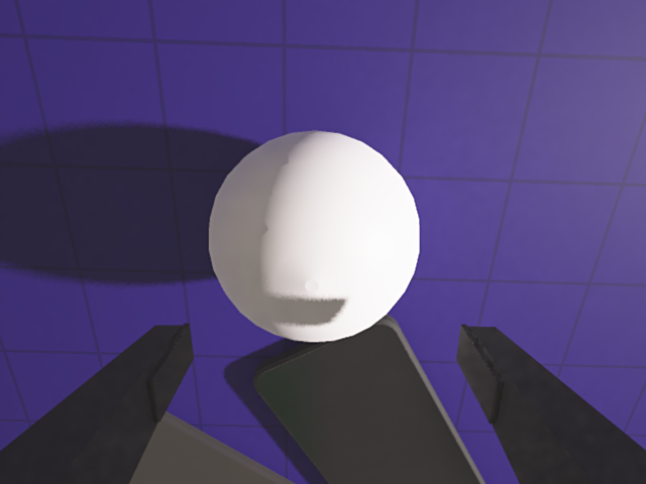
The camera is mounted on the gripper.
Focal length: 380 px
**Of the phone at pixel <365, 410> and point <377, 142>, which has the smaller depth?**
point <377, 142>

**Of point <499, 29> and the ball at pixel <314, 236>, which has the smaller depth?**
the ball at pixel <314, 236>

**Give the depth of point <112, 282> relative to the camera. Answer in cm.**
approx. 16.8 centimetres

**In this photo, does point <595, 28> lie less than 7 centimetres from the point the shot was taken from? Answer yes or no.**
no

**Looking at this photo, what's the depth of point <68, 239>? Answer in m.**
approx. 0.160 metres

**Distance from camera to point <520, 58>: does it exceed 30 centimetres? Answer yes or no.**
no

